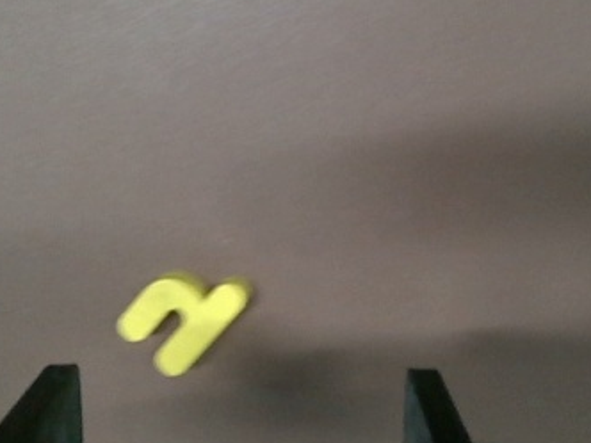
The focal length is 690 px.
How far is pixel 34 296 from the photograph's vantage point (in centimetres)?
21.1

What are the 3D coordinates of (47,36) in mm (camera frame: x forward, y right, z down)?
(192, -71, -53)

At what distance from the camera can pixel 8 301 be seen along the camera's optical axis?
21.3 centimetres

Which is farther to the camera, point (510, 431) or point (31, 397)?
point (510, 431)

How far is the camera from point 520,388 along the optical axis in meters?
0.19

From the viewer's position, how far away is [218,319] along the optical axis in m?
0.20

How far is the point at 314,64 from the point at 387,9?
0.02m

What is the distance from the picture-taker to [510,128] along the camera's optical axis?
17.6 centimetres

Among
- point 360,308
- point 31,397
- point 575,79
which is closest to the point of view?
point 31,397

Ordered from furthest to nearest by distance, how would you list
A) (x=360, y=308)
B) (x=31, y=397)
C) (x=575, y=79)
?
1. (x=360, y=308)
2. (x=575, y=79)
3. (x=31, y=397)

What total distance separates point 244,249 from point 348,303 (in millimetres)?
32

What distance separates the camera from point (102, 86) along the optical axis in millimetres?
192

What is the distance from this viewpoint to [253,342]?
0.662ft

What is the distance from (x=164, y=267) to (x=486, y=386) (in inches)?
3.76

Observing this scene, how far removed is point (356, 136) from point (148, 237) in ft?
0.22

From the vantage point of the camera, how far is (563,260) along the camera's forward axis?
0.18 m

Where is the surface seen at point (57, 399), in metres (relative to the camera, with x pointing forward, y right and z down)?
(0.145, -0.048, 0.036)

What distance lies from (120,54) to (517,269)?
123 millimetres

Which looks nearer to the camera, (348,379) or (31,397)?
(31,397)

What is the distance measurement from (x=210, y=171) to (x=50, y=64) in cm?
5.6

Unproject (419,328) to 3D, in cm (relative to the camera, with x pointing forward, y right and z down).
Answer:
(19.2, 3.4, 2.9)

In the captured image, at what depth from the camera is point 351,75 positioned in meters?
0.18
